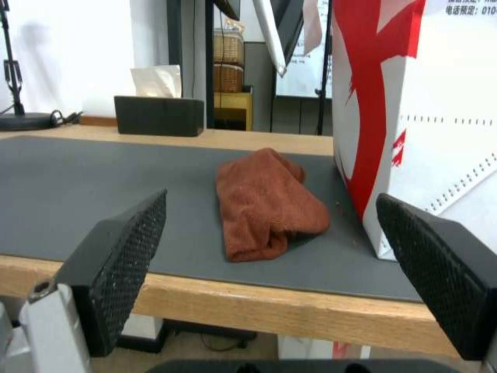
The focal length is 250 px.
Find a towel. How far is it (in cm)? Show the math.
Location: (266, 205)
Edges: (222, 221), (305, 188)
Apparent span = √((305 - 222)² + (221 - 188)²) = 89 px
Real span ≈ 8.7 cm
Depth = focal length · real span / apparent span = 250 · 8.7 / 89 = 24.4 cm
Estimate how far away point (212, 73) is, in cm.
142.0
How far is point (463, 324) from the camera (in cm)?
7.5
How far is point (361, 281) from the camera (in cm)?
20.5
